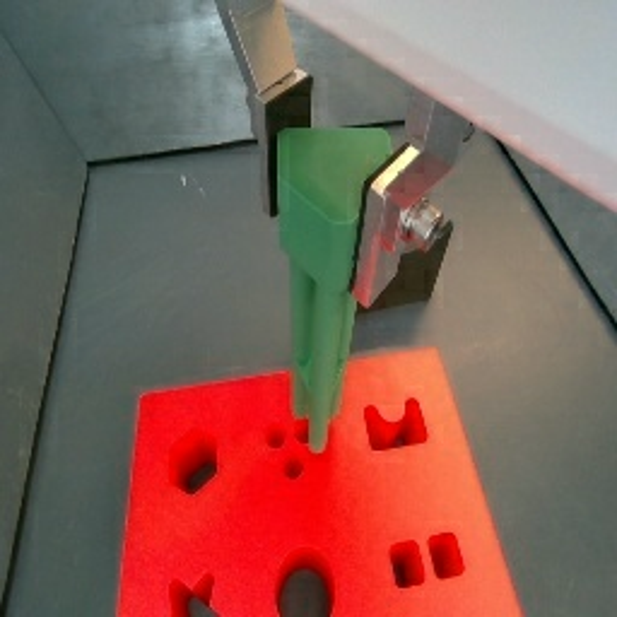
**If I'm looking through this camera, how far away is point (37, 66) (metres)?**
0.440

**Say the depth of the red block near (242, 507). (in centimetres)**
24.1

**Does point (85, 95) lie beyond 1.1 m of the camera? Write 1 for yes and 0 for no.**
0

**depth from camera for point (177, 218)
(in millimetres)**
437

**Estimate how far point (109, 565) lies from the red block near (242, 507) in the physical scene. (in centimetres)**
11.3

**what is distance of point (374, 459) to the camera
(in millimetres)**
256

